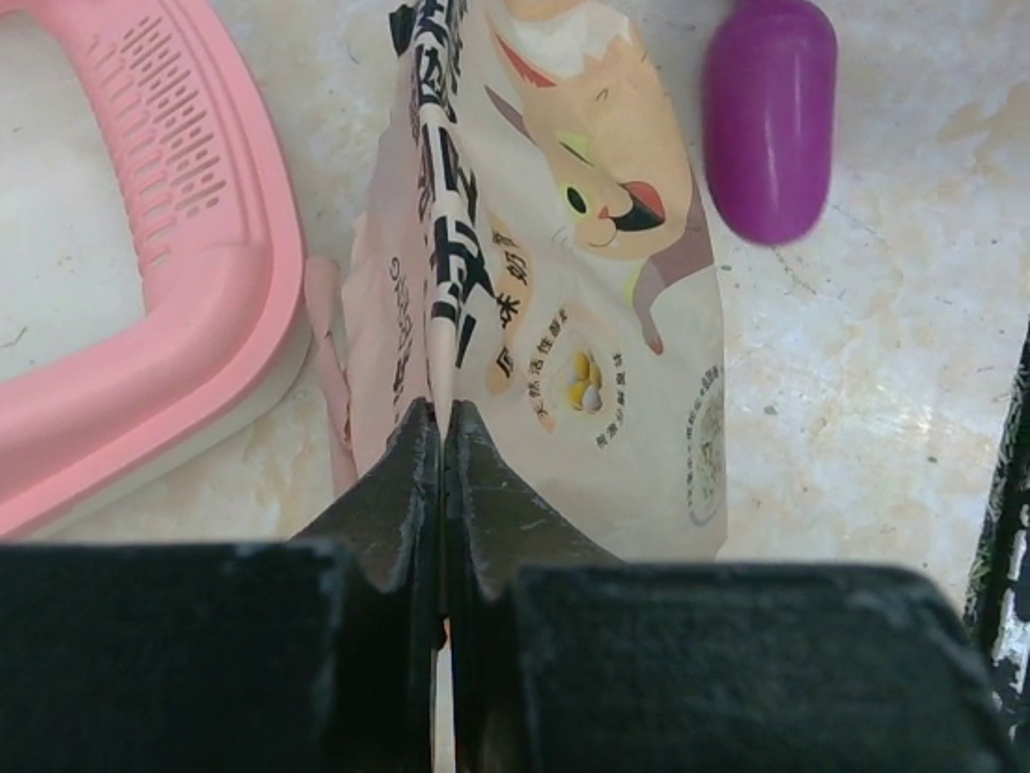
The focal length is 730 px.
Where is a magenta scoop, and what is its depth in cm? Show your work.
Pixel: (771, 55)
Endpoints: (708, 57), (835, 63)
Size in pixels = √((835 - 708)² + (63 - 57)²) = 127 px
True size ≈ 5.5 cm
Depth = focal length · true size / size in pixels = 730 · 5.5 / 127 = 31.6 cm
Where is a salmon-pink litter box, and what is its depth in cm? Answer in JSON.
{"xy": [165, 351], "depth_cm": 27.0}
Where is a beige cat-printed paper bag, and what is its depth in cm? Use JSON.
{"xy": [530, 279], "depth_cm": 18.0}
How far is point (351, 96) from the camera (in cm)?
42.0
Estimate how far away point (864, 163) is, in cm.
34.2
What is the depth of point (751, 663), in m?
0.031
